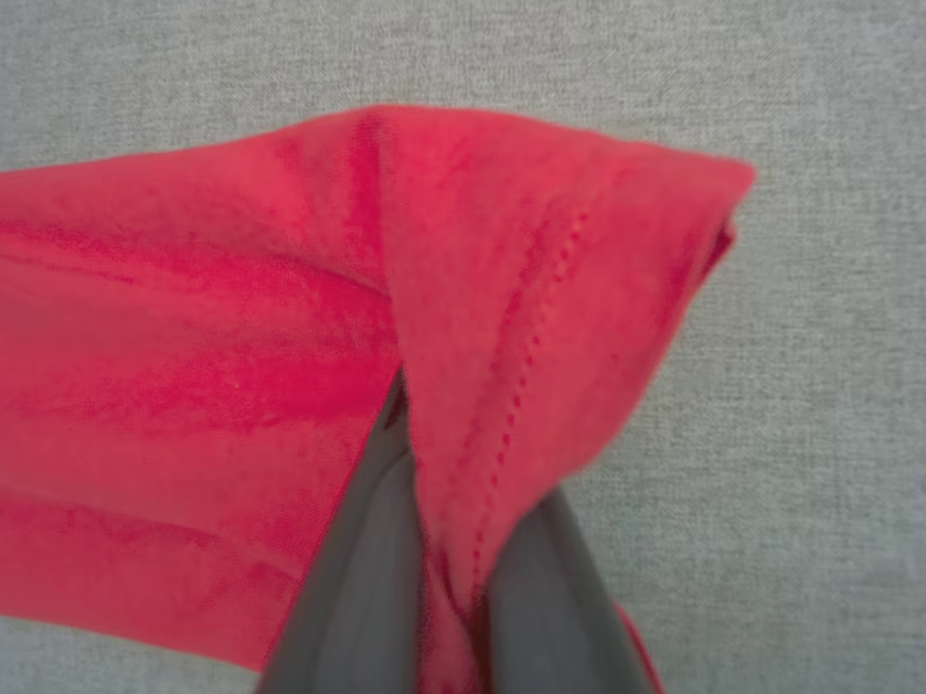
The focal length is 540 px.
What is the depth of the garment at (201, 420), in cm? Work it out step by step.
Actual size ≈ 13.8 cm
Endpoints: (167, 646), (245, 140)
Size in the image = sqrt((245 - 167)^2 + (646 - 140)^2) = 512 px
Depth = focal length * actual size / size in the image = 540 * 13.8 / 512 = 14.6 cm
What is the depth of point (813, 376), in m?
0.12
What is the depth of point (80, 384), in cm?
14.9
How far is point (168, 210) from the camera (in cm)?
14.1
